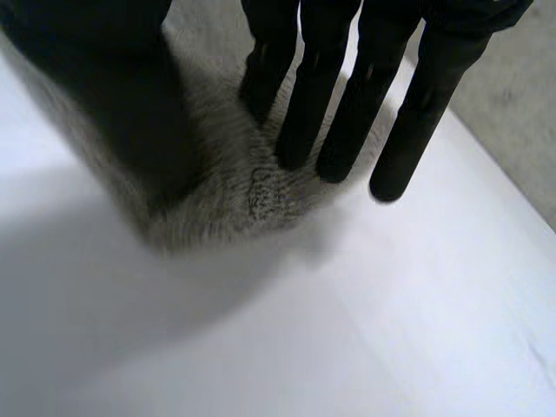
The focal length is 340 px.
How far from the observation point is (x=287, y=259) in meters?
0.165

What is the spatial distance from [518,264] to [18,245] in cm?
40.9

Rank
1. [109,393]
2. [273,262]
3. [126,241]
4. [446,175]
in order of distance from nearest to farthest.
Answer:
[109,393] → [126,241] → [273,262] → [446,175]

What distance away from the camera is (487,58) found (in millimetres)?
551

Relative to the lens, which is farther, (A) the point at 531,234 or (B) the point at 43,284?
(A) the point at 531,234

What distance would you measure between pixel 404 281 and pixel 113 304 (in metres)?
0.167

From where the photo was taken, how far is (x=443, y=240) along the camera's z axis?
0.896 ft

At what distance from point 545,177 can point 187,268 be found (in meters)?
0.624

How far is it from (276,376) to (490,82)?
0.617 m

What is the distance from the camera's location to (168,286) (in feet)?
0.406

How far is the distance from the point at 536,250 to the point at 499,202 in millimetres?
71

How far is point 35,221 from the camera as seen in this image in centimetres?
11.1

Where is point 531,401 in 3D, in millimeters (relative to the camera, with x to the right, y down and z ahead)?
(165, 126, 219)

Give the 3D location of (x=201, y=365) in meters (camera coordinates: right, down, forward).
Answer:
(-0.025, 0.054, 0.115)

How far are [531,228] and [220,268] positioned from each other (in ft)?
1.635

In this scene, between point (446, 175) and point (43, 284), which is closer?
point (43, 284)

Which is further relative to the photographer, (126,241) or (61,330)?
(126,241)

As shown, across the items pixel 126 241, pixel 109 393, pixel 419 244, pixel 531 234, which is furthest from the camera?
pixel 531 234

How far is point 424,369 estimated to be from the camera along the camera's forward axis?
0.178m

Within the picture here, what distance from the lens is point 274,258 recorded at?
16.1 centimetres

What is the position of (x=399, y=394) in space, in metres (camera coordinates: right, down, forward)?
(0.058, 0.088, 0.159)

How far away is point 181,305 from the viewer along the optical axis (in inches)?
4.83

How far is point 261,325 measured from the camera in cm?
13.7
